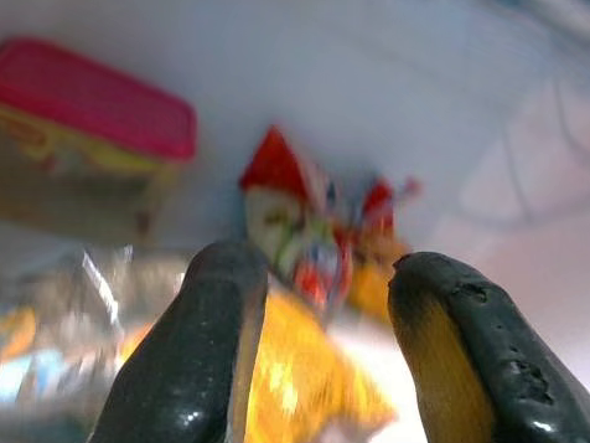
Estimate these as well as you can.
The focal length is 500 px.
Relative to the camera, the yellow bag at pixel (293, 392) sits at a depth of 15.7 cm.
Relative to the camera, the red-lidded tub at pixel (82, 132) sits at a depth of 20.7 cm.
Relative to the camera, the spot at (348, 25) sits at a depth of 26.5 cm.
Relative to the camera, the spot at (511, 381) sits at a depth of 6.1 cm.
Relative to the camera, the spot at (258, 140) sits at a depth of 28.6 cm.
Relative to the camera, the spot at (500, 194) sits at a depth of 34.2 cm.
